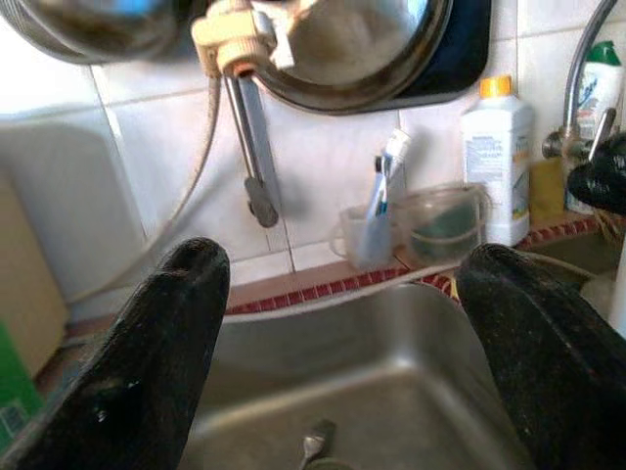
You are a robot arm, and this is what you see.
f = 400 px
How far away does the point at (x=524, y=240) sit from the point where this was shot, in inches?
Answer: Around 22.9 in.
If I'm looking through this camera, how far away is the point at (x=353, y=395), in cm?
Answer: Around 55.1 cm.
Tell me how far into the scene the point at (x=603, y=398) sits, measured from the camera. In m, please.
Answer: Around 0.058 m.
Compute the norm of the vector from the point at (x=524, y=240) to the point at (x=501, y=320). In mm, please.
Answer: Around 568 mm.
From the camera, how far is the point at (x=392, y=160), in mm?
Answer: Around 503 mm.
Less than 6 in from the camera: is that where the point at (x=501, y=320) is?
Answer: Yes.
